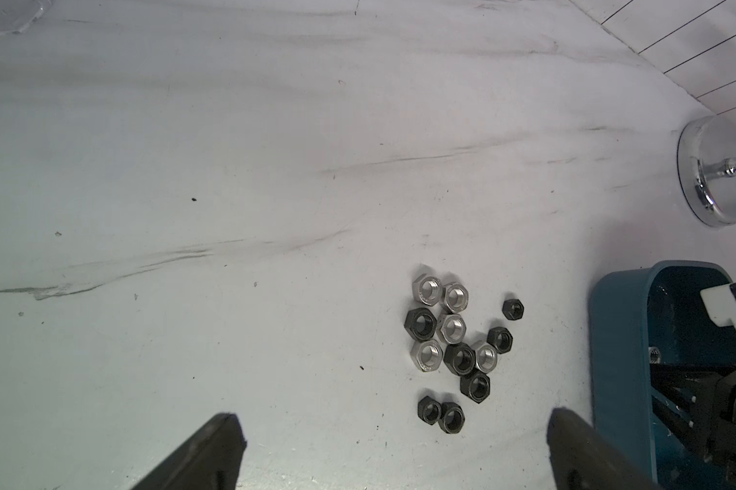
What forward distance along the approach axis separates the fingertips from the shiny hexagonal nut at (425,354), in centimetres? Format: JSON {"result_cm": 14.5}
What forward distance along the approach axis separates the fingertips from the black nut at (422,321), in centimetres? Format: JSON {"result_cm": 15.7}
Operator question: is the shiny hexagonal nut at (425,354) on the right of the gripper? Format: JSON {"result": true}
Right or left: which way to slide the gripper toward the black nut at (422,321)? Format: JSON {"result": "right"}
